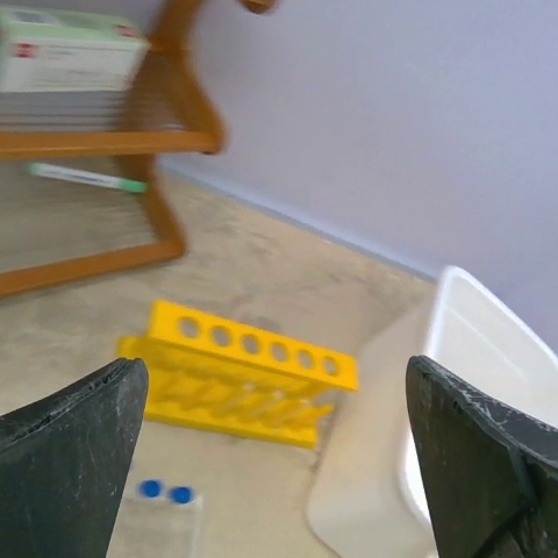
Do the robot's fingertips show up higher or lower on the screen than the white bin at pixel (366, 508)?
Higher

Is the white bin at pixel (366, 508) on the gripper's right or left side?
Right

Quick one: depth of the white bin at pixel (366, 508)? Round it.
44 cm

